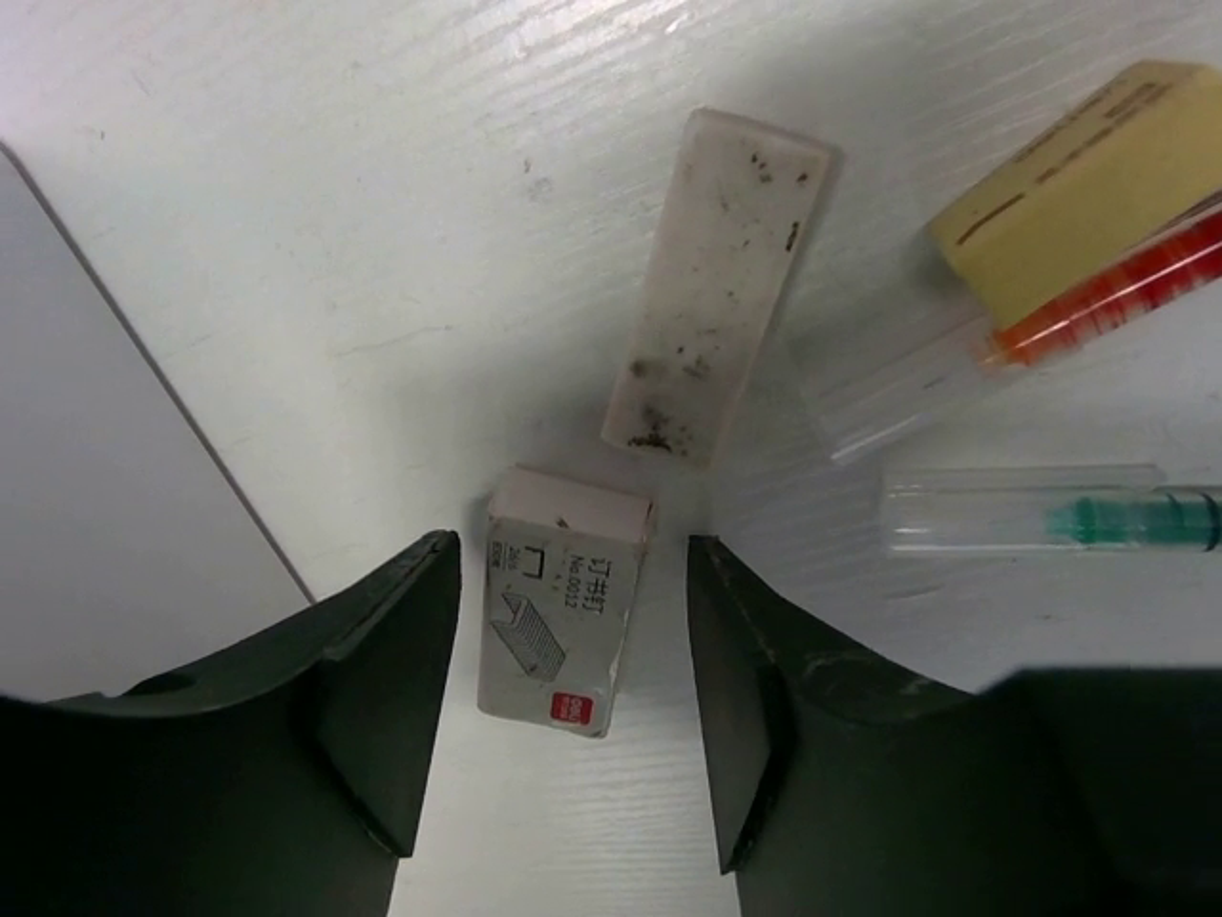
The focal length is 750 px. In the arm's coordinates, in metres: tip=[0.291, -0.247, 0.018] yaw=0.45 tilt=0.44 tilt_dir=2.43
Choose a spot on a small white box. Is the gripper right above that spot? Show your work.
Small white box: pixel (566, 539)
Where the gripper would land: (569, 550)
Error right in the picture ≈ 0.001 m
Error up in the picture ≈ 0.007 m
Picture right, in the arm's axes = (cos(yaw), sin(yaw)) = (cos(0.45), sin(0.45)) = (0.900, 0.435)
Picture up, in the arm's axes = (-sin(yaw), cos(yaw)) = (-0.435, 0.900)
Move = error right × picture right + error up × picture up = 0.001 × (0.900, 0.435) + 0.007 × (-0.435, 0.900) = (-0.002, 0.007) m
Target = tip + move = (0.291, -0.247) + (-0.002, 0.007) = (0.289, -0.240) m
Distance to move = √((-0.002)² + 0.007²) = 0.007 m
Lined up (within 0.02 m)? 0.007 < 0.02, so yes
